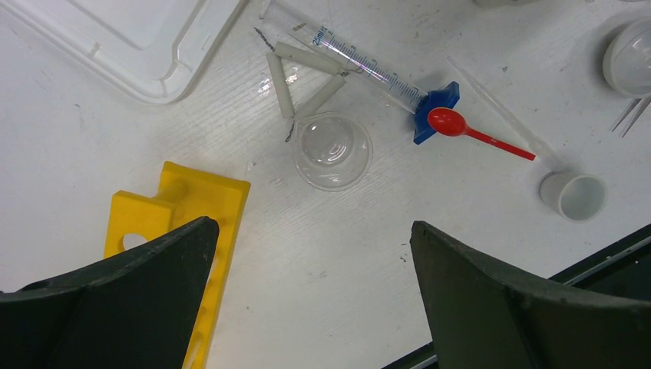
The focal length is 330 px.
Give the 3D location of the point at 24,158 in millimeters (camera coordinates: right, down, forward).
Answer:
(-268, -27, 294)

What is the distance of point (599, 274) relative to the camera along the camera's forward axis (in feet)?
1.181

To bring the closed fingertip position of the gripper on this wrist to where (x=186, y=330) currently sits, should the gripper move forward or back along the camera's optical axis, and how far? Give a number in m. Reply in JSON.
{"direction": "back", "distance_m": 0.030}

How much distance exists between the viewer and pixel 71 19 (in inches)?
10.40

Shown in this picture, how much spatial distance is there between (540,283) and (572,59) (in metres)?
0.308

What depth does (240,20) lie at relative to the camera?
274 millimetres

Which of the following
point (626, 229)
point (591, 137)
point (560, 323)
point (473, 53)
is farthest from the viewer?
point (626, 229)

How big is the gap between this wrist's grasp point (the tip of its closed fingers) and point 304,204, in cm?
17.1

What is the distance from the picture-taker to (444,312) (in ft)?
0.352

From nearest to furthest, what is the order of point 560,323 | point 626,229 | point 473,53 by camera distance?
1. point 560,323
2. point 473,53
3. point 626,229

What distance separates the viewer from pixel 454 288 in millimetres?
99

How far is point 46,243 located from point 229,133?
0.690 feet

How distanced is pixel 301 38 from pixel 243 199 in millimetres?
150

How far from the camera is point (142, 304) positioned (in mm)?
90

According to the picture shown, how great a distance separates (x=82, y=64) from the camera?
0.276m

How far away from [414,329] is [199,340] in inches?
9.04

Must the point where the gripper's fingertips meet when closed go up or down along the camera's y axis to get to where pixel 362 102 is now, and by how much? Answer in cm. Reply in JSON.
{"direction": "up", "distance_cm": 9.4}

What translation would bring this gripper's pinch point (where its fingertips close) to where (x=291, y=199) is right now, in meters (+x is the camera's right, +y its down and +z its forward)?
(-0.026, -0.007, 0.168)

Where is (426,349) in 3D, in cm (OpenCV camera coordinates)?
(11.6, 18.1, 37.2)

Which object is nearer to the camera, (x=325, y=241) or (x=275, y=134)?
(x=275, y=134)

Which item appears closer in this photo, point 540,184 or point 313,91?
point 313,91

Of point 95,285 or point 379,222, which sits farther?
point 379,222

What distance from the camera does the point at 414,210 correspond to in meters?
0.326

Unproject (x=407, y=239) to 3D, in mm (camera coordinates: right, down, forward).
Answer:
(84, 51, 334)

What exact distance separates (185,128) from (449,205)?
25.9cm

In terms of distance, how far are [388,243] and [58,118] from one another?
323mm

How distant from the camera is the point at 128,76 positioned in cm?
27.7
